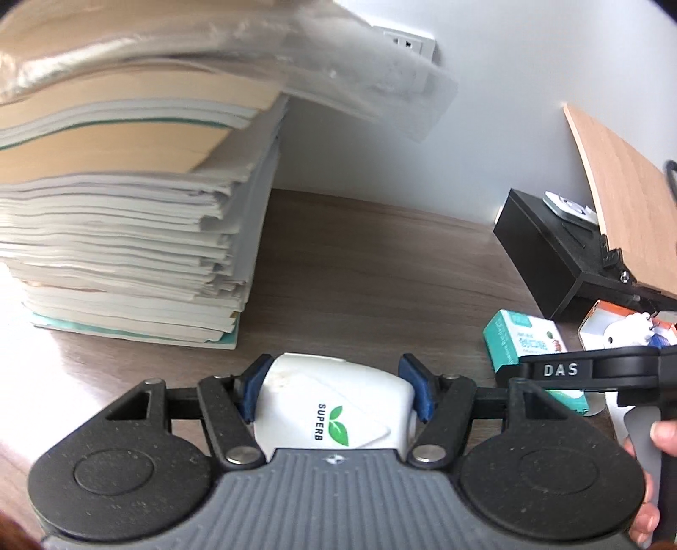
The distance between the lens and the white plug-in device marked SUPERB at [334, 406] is 4.1 inches.
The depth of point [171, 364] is 7.7 inches.
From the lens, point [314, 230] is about 13.7 inches away.
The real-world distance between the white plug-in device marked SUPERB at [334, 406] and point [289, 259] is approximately 8.6 inches.
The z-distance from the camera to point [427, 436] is 2.6 inches.
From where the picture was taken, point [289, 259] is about 12.0 inches away.
